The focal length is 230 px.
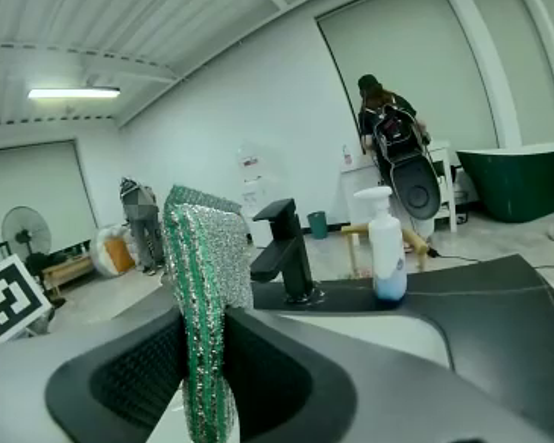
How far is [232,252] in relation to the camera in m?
0.12

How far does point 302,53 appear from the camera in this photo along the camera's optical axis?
8.065ft

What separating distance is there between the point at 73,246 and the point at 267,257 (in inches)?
163.90

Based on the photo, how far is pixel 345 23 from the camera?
223.5 cm

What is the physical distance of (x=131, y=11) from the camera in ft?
4.50

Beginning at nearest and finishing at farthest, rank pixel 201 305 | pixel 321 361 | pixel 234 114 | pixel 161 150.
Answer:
pixel 321 361, pixel 201 305, pixel 234 114, pixel 161 150

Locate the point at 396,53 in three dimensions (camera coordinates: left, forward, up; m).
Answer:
(-1.492, 2.218, 1.811)

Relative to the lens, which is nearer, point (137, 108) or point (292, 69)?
point (292, 69)

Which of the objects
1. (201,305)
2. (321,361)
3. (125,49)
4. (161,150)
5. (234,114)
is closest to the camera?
(321,361)

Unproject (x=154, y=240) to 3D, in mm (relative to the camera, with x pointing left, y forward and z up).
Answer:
(1663, 2838, -299)

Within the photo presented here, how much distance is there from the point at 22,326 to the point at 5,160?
4246mm

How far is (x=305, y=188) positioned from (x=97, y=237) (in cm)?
318.3

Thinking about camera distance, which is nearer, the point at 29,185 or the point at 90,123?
the point at 29,185

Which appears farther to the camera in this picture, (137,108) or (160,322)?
(137,108)

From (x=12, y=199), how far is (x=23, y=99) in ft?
5.16

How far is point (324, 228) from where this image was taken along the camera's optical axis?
114.64 inches

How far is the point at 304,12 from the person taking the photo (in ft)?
7.40

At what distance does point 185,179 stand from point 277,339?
386.2 centimetres

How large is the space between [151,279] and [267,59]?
3.28 metres

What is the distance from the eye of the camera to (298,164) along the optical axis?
2.93 meters

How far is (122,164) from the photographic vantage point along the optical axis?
368.8 cm

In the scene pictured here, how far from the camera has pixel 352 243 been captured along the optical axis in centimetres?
100.6

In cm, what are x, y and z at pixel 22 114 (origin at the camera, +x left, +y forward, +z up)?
(369.5, 178.0, 156.1)
